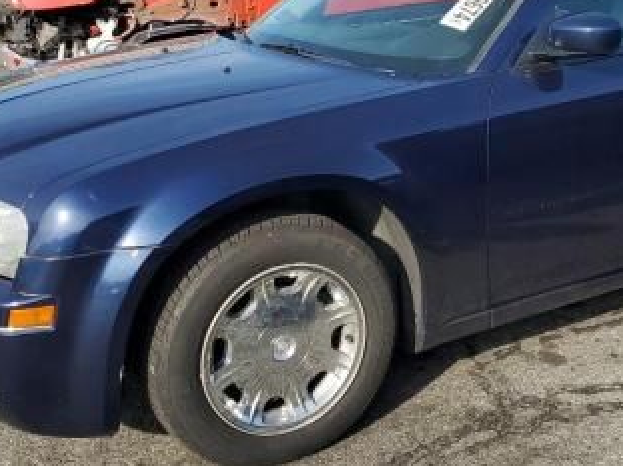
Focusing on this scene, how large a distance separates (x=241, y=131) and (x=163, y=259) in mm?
445

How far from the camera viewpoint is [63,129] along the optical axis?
10.7ft

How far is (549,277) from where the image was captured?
3659 mm

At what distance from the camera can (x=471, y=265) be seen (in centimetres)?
348

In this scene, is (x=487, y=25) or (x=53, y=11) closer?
(x=487, y=25)

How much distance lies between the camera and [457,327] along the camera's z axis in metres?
3.54

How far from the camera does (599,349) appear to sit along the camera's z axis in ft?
13.0

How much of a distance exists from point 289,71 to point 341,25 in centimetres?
59

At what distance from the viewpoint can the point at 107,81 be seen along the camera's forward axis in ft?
12.4

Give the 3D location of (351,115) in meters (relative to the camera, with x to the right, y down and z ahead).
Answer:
(0.12, -0.36, 3.27)

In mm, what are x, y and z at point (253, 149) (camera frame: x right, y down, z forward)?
(-164, -242, 3110)

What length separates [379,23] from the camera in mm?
4082

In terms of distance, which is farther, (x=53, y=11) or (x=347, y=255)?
(x=53, y=11)

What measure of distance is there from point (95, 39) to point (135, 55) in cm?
404

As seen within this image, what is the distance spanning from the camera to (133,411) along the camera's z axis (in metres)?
3.73

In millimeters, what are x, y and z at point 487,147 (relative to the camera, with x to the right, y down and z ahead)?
(562, -274, 3399)

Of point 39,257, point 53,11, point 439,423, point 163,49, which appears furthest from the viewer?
point 53,11

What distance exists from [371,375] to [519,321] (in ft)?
2.86

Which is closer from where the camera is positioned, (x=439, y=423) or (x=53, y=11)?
(x=439, y=423)

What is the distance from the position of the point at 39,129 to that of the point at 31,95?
45 centimetres

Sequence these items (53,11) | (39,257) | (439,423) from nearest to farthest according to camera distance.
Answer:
1. (39,257)
2. (439,423)
3. (53,11)

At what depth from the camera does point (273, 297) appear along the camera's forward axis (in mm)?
3223

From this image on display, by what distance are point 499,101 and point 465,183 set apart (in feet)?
0.97
